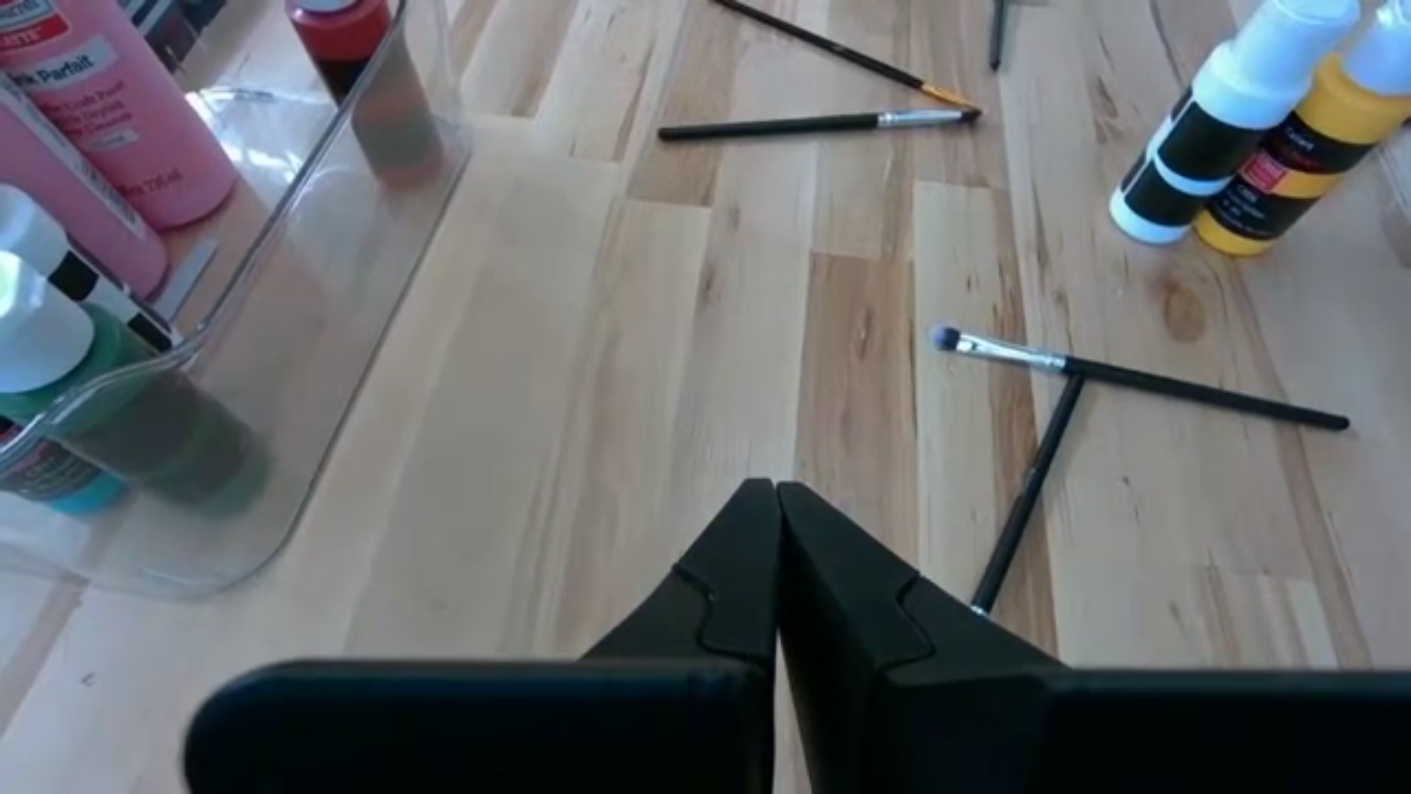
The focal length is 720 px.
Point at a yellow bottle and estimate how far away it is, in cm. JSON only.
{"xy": [1354, 109], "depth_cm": 24.5}
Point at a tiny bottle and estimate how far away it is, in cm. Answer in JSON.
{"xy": [1251, 84], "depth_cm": 24.5}
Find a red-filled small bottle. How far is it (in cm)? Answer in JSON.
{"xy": [400, 164], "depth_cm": 27.7}
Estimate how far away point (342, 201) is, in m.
0.233
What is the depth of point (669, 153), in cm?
32.9
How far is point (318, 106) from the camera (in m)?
0.341
